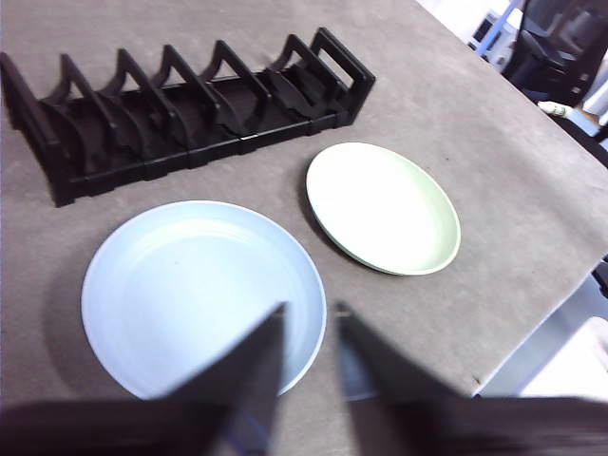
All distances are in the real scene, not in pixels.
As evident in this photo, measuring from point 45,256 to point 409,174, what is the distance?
0.44m

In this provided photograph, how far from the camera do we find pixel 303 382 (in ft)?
1.22

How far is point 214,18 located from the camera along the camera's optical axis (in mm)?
663

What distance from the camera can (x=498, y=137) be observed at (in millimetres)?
752

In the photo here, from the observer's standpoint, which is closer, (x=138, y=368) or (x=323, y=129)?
(x=138, y=368)

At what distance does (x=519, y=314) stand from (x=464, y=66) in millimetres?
573

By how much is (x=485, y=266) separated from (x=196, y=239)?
354 millimetres

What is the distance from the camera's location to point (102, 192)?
0.41 metres

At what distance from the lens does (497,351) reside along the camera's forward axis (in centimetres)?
46.6

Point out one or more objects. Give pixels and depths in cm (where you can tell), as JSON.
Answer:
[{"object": "green plate", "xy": [386, 204], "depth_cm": 54.4}, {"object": "blue plate", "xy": [189, 285], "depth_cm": 38.7}, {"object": "dark chair", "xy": [560, 48]}]

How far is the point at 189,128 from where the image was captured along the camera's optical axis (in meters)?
0.46

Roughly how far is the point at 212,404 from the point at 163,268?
34.4 centimetres

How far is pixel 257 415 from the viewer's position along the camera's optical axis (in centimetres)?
8.7

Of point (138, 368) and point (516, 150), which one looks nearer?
point (138, 368)

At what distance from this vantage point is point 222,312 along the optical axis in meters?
0.38

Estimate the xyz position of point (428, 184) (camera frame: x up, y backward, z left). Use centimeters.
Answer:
(6.0, -58.8, -16.0)

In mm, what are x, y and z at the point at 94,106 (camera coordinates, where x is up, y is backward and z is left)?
(107, -382, 191)
